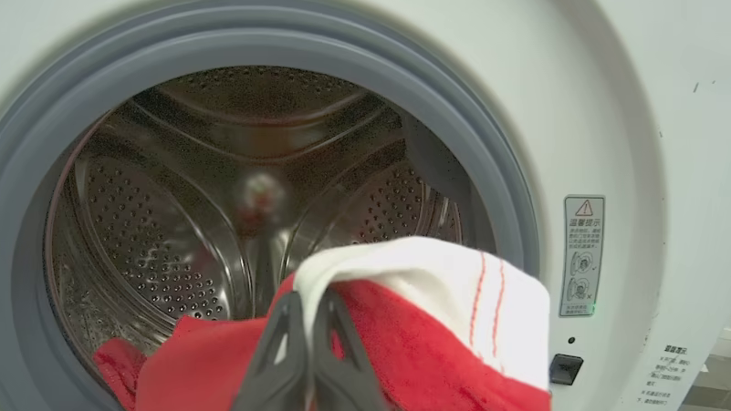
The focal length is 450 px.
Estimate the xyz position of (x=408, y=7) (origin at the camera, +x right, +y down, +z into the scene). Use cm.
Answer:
(1.9, -8.8, 20.5)

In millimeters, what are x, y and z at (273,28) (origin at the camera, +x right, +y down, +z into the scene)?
(-40, -77, 194)

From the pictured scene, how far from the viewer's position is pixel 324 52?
0.200 meters

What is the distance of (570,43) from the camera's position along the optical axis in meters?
0.227

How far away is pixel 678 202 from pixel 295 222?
0.377 meters

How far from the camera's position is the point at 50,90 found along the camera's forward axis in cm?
17.7

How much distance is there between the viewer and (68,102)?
18.1cm

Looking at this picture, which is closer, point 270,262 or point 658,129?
point 658,129

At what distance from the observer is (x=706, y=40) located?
0.232 m

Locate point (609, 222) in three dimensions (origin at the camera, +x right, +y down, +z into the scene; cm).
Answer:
(13.9, 1.0, 26.9)

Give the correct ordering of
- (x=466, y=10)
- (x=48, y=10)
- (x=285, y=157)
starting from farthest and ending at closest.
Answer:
(x=285, y=157) → (x=466, y=10) → (x=48, y=10)

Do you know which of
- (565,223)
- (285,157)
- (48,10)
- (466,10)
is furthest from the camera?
(285,157)

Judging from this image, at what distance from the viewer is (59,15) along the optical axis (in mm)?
171

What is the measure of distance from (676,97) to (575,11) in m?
0.072

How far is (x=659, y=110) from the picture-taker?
23.8cm

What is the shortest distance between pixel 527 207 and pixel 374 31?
0.126 metres

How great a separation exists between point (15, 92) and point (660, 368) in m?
0.385

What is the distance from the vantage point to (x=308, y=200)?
526mm

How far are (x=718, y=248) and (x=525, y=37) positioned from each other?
175 mm

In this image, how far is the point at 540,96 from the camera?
9.25 inches

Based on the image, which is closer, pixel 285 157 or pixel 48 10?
pixel 48 10

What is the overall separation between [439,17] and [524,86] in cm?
5.6

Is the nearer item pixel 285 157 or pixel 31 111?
pixel 31 111
